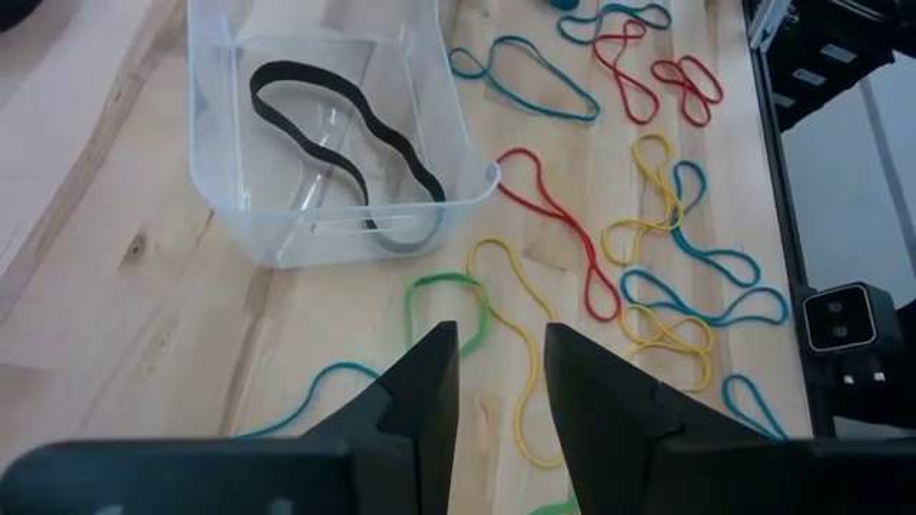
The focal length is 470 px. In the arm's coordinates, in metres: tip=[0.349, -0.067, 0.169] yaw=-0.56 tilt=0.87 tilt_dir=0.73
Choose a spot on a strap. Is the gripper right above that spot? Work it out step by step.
Strap: at (281, 70)
Where the gripper would land: (387, 431)
Error right in the picture ≈ -0.089 m
Error up in the picture ≈ 0.213 m
Picture right, in the arm's axes = (cos(yaw), sin(yaw)) = (cos(-0.56), sin(-0.56)) = (0.847, -0.531)
Picture up, in the arm's axes = (-sin(yaw), cos(yaw)) = (0.531, 0.847)
Move = error right × picture right + error up × picture up = -0.089 × (0.847, -0.531) + 0.213 × (0.531, 0.847) = (0.038, 0.228) m
Goal = tip + move = (0.349, -0.067) + (0.038, 0.228) = (0.387, 0.161) m
Length of the move = √(0.038² + 0.228²) = 0.231 m
Lined up (within 0.02 m)? 0.231 ≥ 0.02, so no
